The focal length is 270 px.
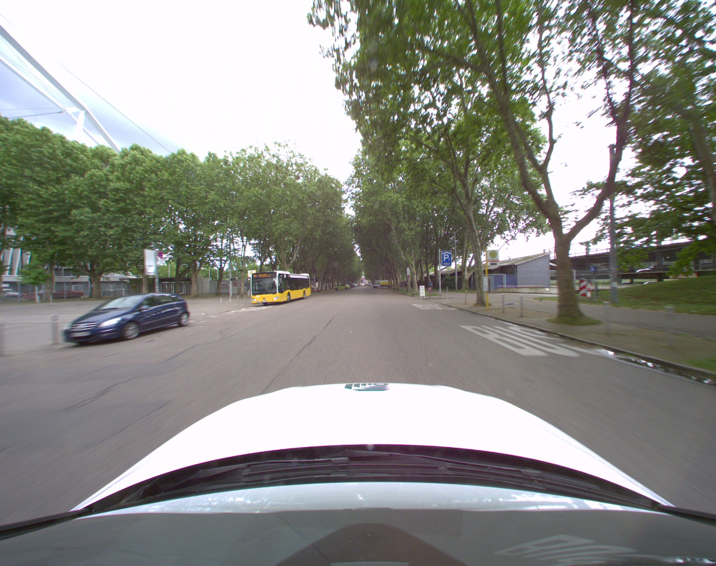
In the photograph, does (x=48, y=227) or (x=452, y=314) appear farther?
(x=48, y=227)

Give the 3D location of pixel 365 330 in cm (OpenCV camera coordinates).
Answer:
(9, 156, 854)

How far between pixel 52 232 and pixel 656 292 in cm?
5937

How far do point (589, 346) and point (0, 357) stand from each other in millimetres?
15848

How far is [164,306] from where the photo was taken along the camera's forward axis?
11.0 metres

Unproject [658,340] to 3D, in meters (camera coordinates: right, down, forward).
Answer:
(7.36, 1.45, 6.68)

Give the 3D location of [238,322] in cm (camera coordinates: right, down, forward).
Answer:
(-565, 185, 1213)

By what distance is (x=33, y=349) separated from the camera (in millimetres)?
8537

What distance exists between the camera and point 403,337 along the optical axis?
7.49m

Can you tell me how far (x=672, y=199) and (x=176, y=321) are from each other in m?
31.9

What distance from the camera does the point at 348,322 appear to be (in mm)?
10439

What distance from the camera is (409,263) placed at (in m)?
38.0

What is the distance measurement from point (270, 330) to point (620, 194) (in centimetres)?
1287

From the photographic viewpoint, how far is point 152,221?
108ft

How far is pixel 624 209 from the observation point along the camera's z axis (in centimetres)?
2172

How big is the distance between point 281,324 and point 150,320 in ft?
15.8

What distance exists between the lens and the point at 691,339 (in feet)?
21.8

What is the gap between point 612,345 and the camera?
6.46m

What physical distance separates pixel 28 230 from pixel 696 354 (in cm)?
5511

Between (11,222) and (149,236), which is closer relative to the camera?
(149,236)

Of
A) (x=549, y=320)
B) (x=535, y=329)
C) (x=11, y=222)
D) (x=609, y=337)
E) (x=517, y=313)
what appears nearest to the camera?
(x=609, y=337)

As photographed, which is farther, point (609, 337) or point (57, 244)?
point (57, 244)

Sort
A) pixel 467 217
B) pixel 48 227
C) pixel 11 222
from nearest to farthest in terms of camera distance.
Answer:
pixel 467 217 → pixel 48 227 → pixel 11 222
